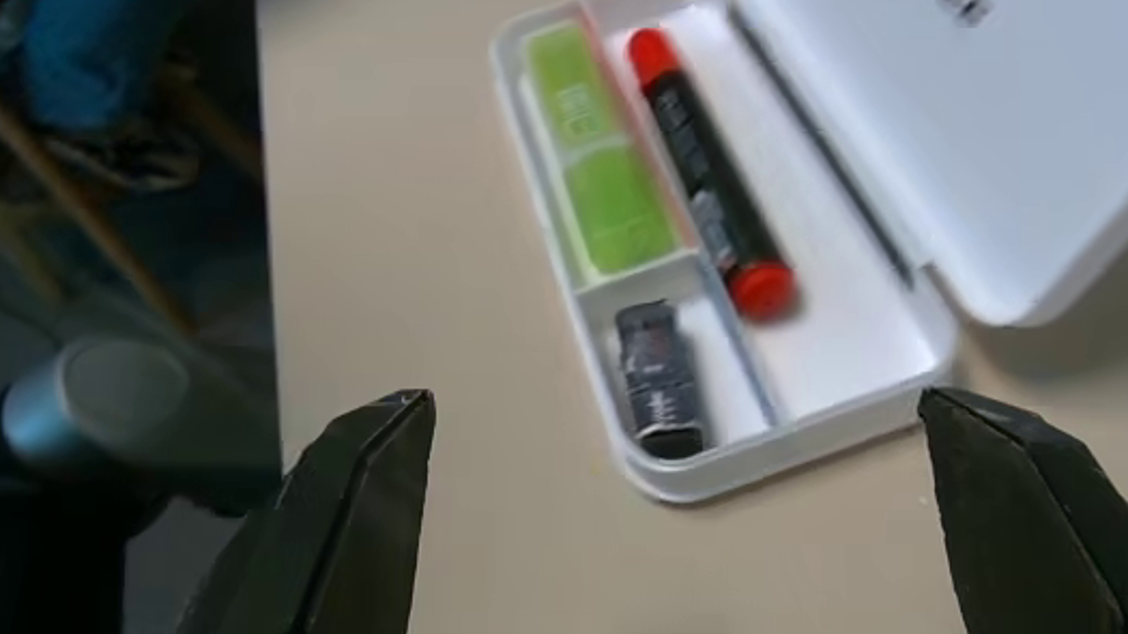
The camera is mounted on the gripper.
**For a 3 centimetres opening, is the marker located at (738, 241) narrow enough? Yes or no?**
Yes.

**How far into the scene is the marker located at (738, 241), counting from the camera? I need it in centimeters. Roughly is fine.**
22

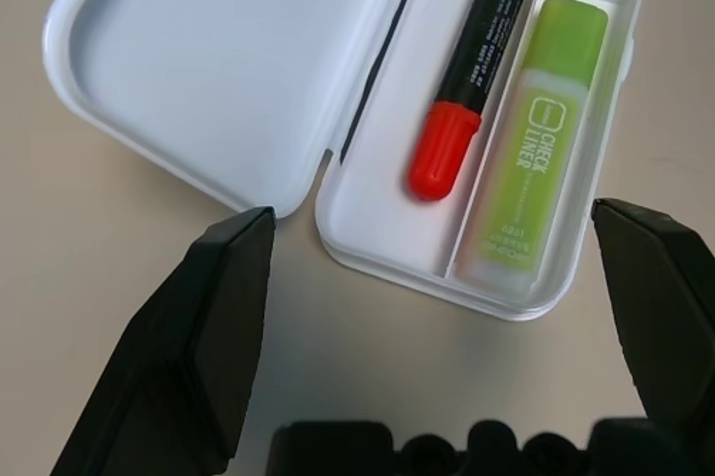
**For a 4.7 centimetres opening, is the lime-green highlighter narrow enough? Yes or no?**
Yes.

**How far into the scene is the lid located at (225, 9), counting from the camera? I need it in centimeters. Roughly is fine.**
15

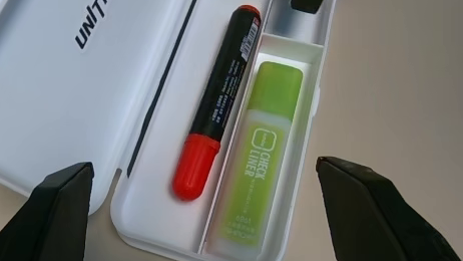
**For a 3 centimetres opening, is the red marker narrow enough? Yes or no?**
Yes.

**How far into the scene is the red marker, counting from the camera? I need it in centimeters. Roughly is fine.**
20

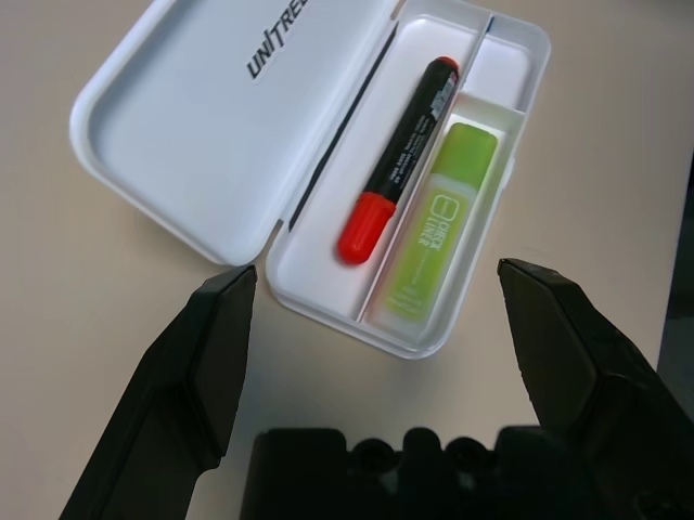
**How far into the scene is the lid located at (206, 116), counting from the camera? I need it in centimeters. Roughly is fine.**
16

